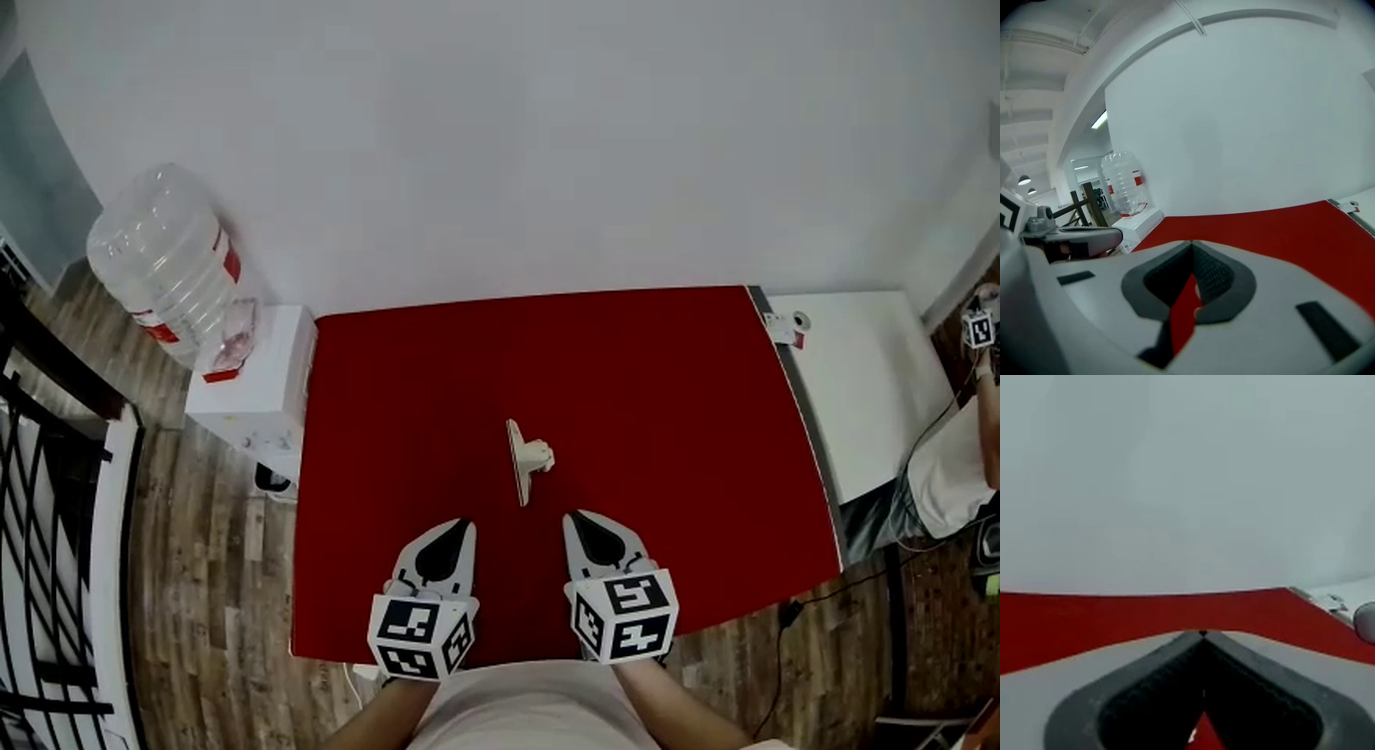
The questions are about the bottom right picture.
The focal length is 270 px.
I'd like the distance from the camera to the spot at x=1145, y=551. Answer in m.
About 0.737 metres
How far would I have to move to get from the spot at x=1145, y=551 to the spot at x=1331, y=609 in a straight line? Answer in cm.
About 68.8 centimetres
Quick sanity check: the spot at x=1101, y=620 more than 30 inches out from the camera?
No
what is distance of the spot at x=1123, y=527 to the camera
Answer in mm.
About 685 millimetres
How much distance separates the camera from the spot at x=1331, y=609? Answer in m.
About 0.935 metres
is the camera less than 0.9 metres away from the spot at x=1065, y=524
Yes
